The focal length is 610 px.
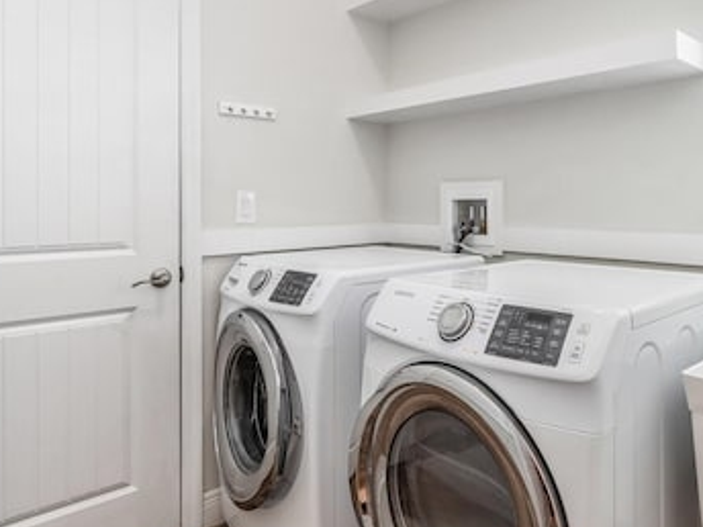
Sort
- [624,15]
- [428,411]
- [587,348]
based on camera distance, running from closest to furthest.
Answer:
[587,348], [428,411], [624,15]

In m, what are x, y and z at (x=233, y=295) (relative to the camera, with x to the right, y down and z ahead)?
(-0.36, 0.09, 2.08)

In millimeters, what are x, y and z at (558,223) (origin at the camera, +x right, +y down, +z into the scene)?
(706, -134, 1982)

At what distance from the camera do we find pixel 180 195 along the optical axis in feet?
7.20

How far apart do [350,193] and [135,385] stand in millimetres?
1058

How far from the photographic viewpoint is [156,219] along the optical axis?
215 cm

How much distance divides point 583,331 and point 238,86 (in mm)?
1670

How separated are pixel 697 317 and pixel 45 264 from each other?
71.2 inches

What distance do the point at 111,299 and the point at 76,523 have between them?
675mm

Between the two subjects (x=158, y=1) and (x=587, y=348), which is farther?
(x=158, y=1)

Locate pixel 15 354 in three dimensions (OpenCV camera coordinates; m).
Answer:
(-0.93, 0.25, 1.98)

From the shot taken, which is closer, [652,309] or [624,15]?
[652,309]

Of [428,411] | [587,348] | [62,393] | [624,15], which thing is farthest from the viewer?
[62,393]

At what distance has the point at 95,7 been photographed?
6.55ft

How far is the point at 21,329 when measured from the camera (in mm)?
1989

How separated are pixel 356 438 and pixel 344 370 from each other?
29cm

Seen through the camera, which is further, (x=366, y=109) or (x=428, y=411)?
(x=366, y=109)

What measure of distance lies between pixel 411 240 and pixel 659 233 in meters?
1.13

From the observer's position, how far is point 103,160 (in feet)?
6.74

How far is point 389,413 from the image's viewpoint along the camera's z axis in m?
1.38

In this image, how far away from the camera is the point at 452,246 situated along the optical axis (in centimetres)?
237

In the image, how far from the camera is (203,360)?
228cm

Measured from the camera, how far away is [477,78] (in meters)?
1.95
